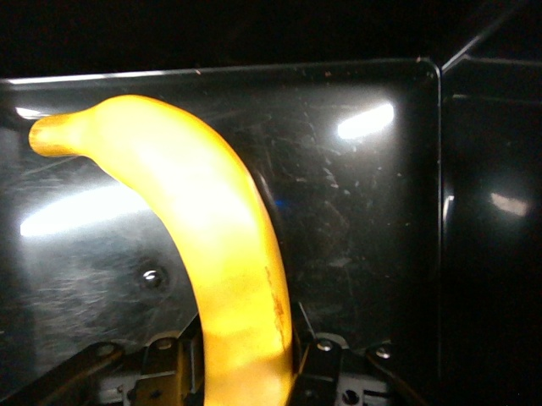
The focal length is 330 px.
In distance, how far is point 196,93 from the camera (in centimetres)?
16.9

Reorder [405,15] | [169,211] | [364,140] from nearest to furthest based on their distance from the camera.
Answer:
[169,211], [405,15], [364,140]

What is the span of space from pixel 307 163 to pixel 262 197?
2.9 centimetres

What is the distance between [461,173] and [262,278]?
10.8 cm

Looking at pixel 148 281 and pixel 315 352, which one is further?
pixel 148 281

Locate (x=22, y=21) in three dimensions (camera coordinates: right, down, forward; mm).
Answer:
(-98, -72, 127)

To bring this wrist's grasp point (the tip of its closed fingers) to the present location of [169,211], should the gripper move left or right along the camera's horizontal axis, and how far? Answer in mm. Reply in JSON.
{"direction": "left", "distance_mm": 24}

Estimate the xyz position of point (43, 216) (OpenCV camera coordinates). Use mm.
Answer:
(-125, 6, 176)

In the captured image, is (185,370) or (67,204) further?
(67,204)

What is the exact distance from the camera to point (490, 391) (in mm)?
138

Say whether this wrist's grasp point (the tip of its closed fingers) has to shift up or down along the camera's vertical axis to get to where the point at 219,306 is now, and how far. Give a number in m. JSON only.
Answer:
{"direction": "up", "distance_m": 0.028}

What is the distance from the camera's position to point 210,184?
0.106m

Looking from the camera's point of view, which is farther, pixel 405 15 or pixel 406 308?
pixel 406 308

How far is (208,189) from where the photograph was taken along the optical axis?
106mm

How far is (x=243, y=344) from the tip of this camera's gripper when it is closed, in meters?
0.057

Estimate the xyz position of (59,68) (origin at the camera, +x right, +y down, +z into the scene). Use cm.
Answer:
(-11.0, -7.1, 16.7)

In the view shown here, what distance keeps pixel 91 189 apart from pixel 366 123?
0.486 feet

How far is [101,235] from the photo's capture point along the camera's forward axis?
0.574 ft

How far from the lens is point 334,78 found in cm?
16.5

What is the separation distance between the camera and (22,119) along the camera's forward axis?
0.571ft

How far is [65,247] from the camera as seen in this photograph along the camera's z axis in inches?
6.95

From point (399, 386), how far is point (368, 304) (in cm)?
7.1

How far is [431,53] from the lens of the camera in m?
0.159

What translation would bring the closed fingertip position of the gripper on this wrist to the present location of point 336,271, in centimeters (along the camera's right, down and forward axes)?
(4.3, -2.9, 0.6)

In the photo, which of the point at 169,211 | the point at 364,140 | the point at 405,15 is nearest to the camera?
the point at 169,211

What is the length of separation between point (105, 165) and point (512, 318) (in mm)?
167

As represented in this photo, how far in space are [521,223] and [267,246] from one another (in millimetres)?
96
